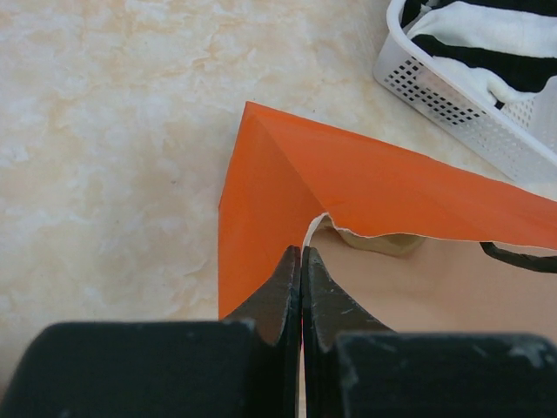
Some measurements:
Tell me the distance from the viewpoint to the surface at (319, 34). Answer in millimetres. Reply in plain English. The camera sees the surface at (319, 34) at a depth of 486 millimetres.
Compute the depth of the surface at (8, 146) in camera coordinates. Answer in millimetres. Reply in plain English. From the lens, the surface at (8, 146) is about 346 millimetres away.
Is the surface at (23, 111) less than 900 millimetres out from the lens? yes
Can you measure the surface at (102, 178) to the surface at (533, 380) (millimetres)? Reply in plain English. Measured point to point, the surface at (102, 178) and the surface at (533, 380) are 384 millimetres apart.
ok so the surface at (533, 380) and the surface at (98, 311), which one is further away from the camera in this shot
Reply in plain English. Measured from the camera, the farther of the surface at (533, 380) and the surface at (98, 311) is the surface at (98, 311).
